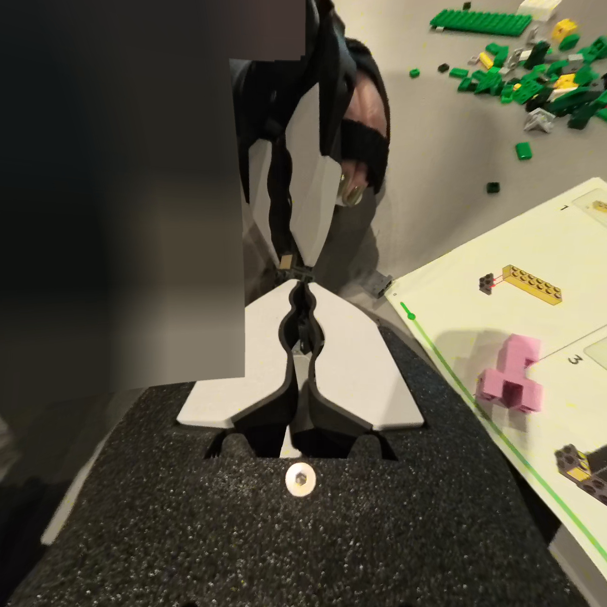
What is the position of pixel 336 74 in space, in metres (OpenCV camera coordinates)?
(0.016, -0.110, 0.122)

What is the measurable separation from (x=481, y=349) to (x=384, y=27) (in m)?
0.415

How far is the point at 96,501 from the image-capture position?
0.049 meters

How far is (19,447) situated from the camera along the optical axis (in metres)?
0.189

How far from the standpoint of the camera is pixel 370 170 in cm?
15.2

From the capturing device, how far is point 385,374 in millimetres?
76

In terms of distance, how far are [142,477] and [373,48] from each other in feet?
1.465

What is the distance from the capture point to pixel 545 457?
0.123 meters

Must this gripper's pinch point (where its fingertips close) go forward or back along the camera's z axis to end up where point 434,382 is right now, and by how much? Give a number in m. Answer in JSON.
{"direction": "back", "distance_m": 0.069}

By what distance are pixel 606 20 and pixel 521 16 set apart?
7.3 centimetres

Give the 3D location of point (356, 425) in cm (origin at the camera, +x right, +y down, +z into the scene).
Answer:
(1.4, 3.1, 6.6)

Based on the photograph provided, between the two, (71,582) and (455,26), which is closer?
(71,582)

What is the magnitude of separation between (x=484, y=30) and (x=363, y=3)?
18.8 centimetres

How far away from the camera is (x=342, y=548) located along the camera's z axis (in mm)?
41

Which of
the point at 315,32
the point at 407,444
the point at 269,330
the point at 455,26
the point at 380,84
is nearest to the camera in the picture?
the point at 407,444

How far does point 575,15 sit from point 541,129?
174 mm

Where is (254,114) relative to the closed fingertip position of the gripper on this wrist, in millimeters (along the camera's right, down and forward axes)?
(-33, -116, 26)

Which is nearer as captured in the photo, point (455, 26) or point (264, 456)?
point (264, 456)

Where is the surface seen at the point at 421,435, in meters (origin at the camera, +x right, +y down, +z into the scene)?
(0.028, 0.032, 0.061)

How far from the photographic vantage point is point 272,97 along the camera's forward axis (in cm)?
15.5

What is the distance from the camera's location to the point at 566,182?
189mm

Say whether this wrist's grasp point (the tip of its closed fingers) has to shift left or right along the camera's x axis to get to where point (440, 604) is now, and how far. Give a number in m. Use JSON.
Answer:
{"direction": "right", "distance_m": 0.019}

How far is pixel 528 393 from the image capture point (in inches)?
5.01

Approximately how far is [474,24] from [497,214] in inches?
10.08

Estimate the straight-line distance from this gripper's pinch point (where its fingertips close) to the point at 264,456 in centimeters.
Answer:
10.8

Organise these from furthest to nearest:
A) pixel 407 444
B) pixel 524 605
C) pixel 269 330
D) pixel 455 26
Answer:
pixel 455 26
pixel 269 330
pixel 407 444
pixel 524 605

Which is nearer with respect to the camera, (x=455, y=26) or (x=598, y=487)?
(x=598, y=487)
